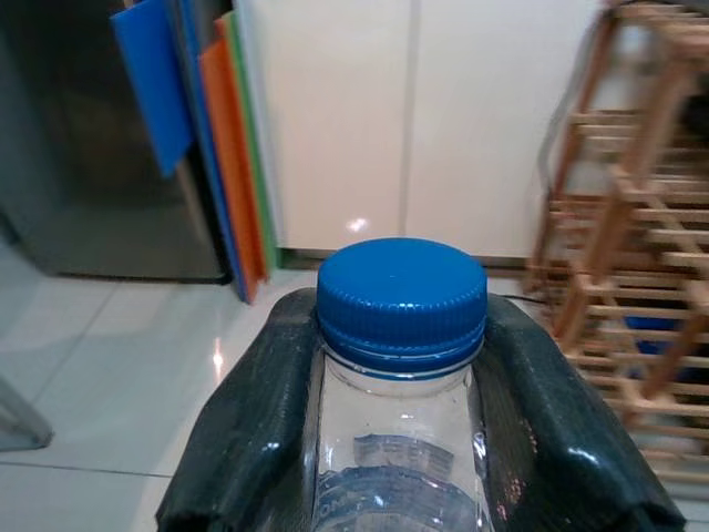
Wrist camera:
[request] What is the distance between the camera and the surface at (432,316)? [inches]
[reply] 2.6
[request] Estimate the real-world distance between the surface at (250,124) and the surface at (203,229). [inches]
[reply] 10.8
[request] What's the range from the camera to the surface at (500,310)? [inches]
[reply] 3.2
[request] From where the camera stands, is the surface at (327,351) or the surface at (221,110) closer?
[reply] surface at (327,351)
